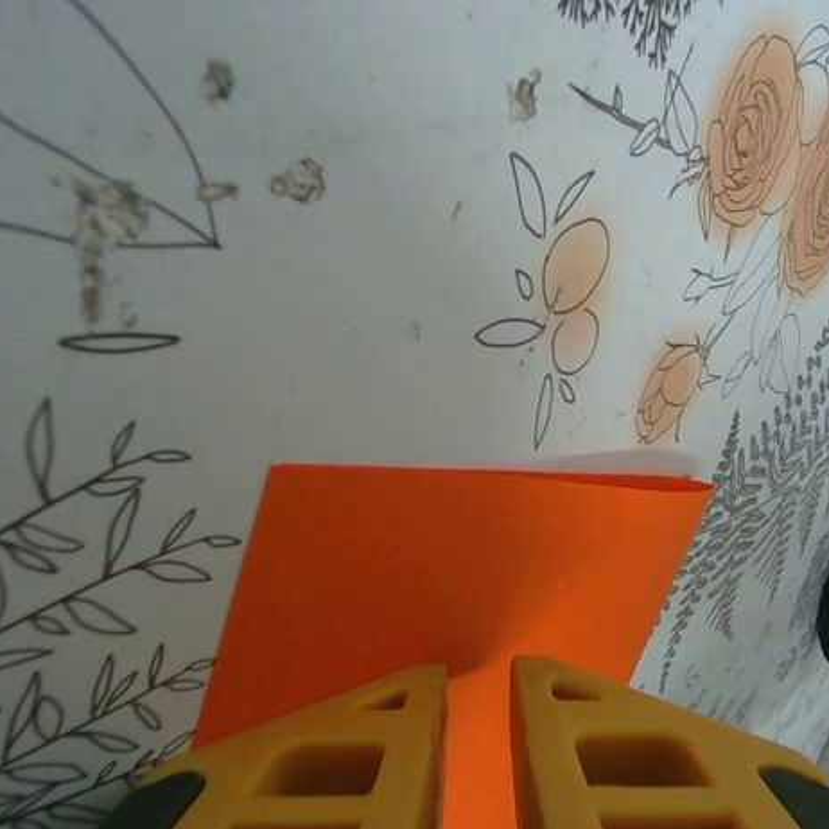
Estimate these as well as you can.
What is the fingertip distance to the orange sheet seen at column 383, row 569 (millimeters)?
27 mm.

